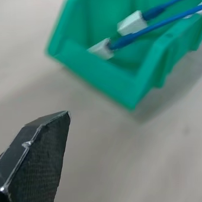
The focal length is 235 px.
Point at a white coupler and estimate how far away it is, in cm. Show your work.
Pixel: (133, 22)
Edge pixels: (117, 31), (142, 18)
Apparent span = sqrt((142 - 117)^2 + (31 - 18)^2) = 28 px
Physical span: about 3.5 cm
Depth = focal length * physical span / apparent span = 235 * 3.5 / 28 = 29.4 cm
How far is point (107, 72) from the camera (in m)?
0.223
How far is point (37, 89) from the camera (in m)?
0.250
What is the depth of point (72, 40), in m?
0.238
